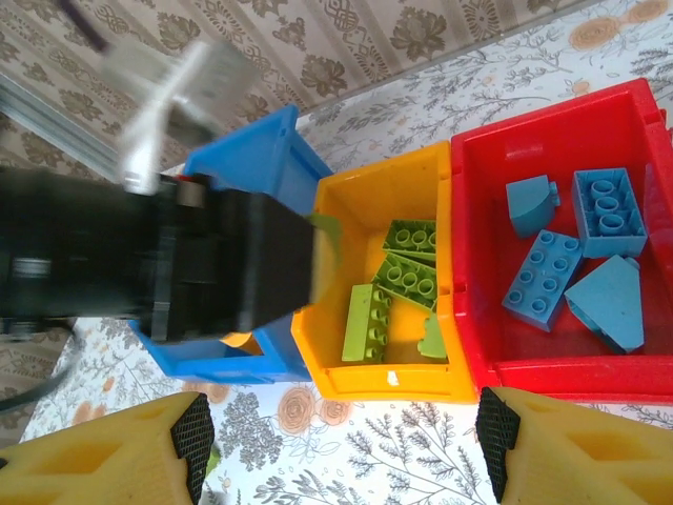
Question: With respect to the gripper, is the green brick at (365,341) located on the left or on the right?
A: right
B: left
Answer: A

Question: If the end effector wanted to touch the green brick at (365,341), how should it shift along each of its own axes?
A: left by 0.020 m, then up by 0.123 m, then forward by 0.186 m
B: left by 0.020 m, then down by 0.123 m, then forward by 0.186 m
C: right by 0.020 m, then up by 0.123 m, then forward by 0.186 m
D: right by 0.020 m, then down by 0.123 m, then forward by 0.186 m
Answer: D

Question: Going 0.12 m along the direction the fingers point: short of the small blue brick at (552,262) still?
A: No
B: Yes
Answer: B

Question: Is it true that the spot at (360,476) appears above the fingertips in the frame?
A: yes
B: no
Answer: B

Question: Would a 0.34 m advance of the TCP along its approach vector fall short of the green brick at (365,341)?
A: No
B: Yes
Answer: A

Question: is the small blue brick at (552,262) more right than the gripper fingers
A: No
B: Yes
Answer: B

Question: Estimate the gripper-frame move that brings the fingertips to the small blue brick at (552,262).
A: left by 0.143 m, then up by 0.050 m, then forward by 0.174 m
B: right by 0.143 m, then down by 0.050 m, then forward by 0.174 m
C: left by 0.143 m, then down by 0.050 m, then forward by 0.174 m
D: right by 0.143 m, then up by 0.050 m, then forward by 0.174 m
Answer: B

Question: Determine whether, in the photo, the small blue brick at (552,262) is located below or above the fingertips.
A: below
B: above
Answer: B

